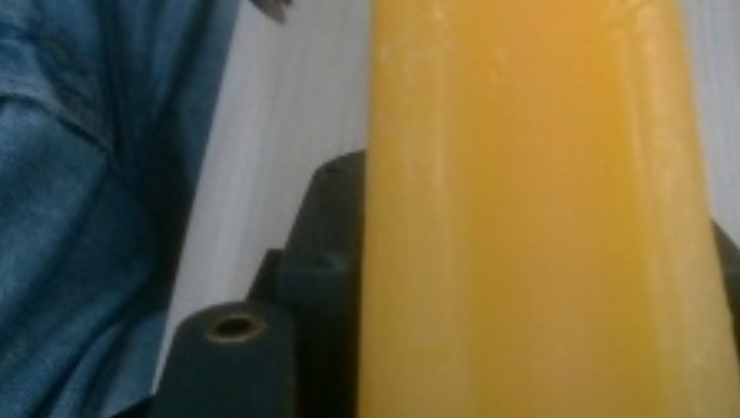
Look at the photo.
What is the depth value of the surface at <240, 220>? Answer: 18.9cm
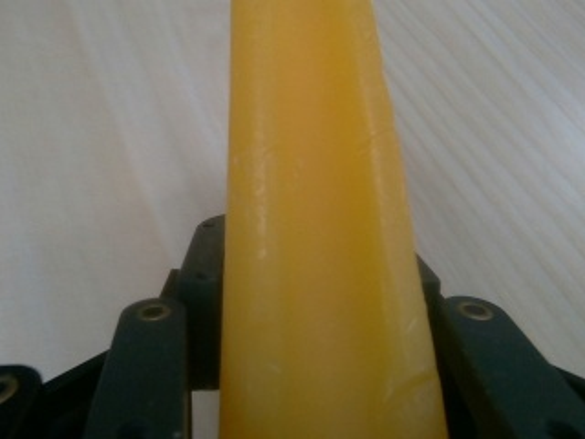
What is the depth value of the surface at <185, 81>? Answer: 17.7cm
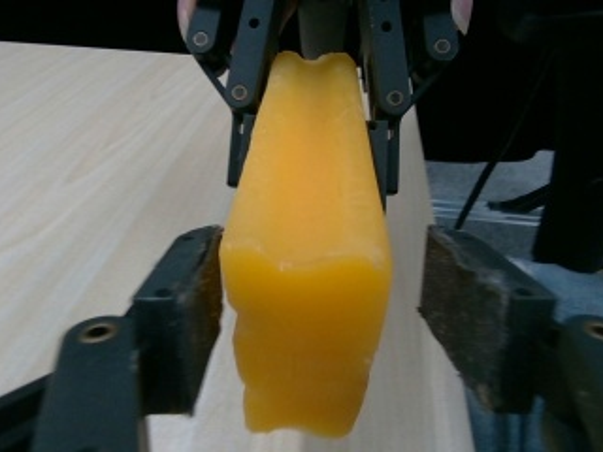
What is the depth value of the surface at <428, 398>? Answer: 17.7cm
